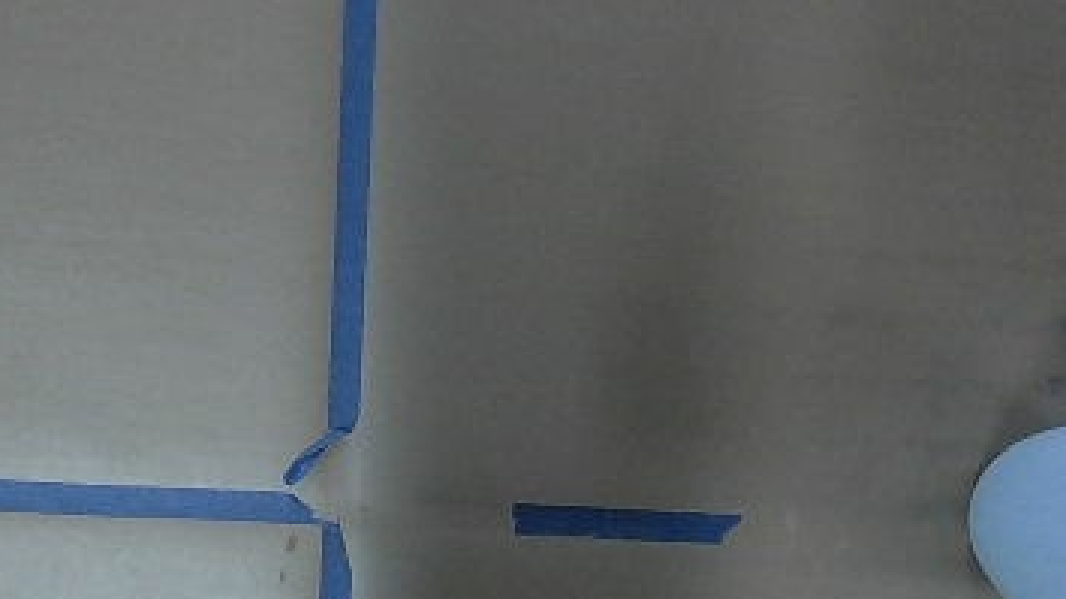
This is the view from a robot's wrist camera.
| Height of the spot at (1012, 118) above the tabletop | 0.000m |
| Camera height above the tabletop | 0.444m |
